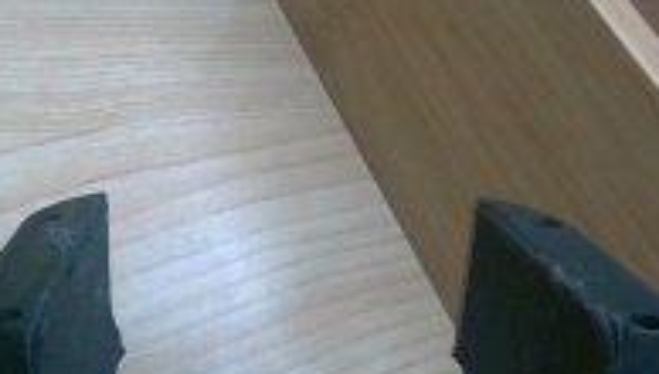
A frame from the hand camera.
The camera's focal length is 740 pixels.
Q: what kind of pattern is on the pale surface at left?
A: Curved wood grain lines
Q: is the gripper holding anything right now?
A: No, nothing between the fingers
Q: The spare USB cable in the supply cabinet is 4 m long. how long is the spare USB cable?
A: The spare USB cable is 4 m long.
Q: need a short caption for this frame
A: Open gripper over a bare wooden surface
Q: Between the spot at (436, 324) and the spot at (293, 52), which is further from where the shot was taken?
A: the spot at (293, 52)
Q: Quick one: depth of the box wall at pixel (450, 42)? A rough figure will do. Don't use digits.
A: eighteen centimetres
